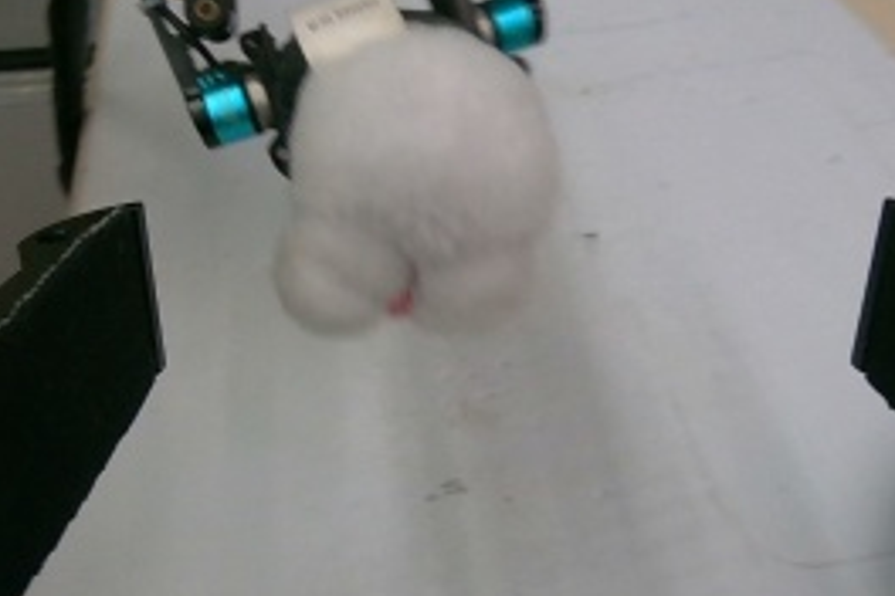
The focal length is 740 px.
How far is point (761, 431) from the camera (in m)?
0.304
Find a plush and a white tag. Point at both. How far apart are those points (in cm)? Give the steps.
Plush: at (425, 147), depth ≈ 10.8 cm
White tag: at (350, 22), depth ≈ 12.2 cm
Difference across the image ≈ 2.5 cm
Depth difference = 12.2 - 10.8 = 1.4 cm
Straight-line distance = √(difference across the image² + depth difference²) = √(2.5² + 1.4²) = 2.9 cm
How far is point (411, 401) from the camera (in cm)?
31.3
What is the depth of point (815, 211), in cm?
38.6
